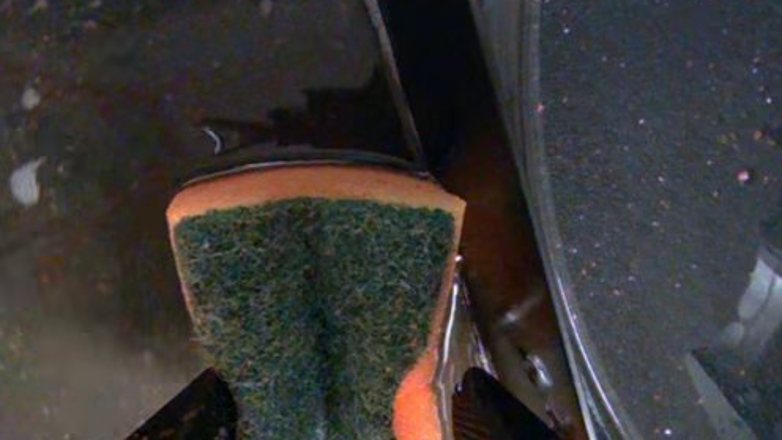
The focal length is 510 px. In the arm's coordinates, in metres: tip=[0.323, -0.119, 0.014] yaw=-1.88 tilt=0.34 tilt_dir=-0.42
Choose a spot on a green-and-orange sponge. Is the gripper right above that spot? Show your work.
Green-and-orange sponge: at (308, 322)
Spot straight below the gripper: (339, 395)
Offset right in the picture ≈ -0.006 m
Offset up in the picture ≈ 0.015 m
Picture right, in the arm's axes = (cos(yaw), sin(yaw)) = (cos(-1.88), sin(-1.88)) = (-0.304, -0.953)
Picture up, in the arm's axes = (-sin(yaw), cos(yaw)) = (0.953, -0.304)
Move = offset right × picture right + offset up × picture up = -0.006 × (-0.304, -0.953) + 0.015 × (0.953, -0.304) = (0.016, 0.001) m
Target = tip + move = (0.323, -0.119) + (0.016, 0.001) = (0.339, -0.118) m
Length of the move = √(0.016² + 0.001²) = 0.016 m
Lined up (within 0.02 m)? 0.016 < 0.02, so yes
